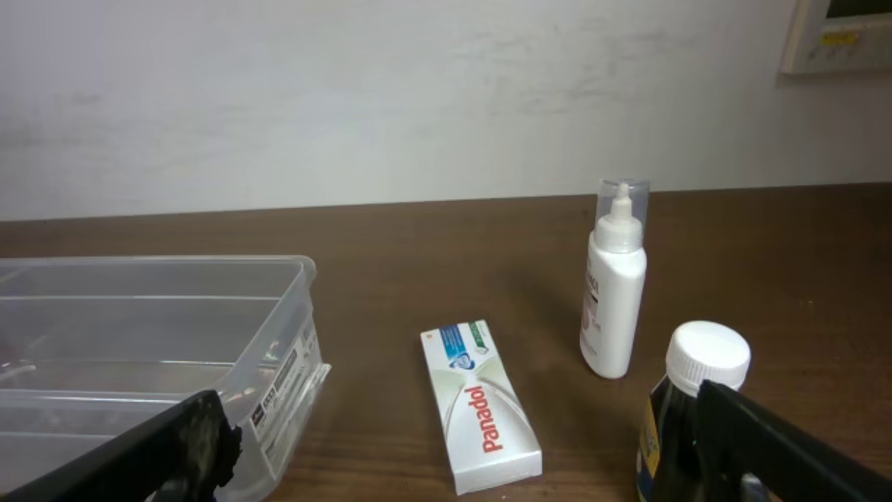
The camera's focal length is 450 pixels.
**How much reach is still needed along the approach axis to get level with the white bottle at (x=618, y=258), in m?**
0.183 m.

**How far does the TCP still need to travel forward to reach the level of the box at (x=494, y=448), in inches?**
4.5 in.

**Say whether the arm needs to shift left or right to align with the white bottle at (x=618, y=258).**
Right.

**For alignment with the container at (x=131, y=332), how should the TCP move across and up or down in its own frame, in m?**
Left: 0.252 m / down: 0.140 m.

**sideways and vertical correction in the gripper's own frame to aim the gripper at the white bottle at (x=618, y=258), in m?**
Right: 0.108 m / down: 0.051 m.

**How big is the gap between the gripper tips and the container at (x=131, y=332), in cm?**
36.7 cm.

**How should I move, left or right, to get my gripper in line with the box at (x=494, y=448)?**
Right.

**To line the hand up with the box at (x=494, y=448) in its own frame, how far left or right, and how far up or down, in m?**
Right: 0.029 m / down: 0.138 m.

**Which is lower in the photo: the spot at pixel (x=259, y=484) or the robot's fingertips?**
The spot at pixel (x=259, y=484).

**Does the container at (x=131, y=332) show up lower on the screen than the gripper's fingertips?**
No.

